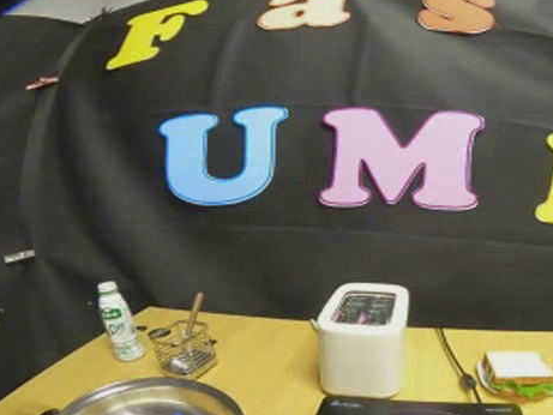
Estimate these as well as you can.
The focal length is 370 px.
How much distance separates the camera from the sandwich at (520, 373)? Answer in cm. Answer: It's roughly 38.8 centimeters from the lens.
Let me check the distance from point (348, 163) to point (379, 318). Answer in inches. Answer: It comes to 18.6 inches.
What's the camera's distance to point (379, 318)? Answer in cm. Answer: I'd estimate 48.0 centimeters.
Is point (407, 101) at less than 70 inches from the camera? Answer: yes
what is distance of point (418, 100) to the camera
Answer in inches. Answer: 30.8 inches, roughly.
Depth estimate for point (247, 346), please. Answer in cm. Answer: About 72.0 centimeters.
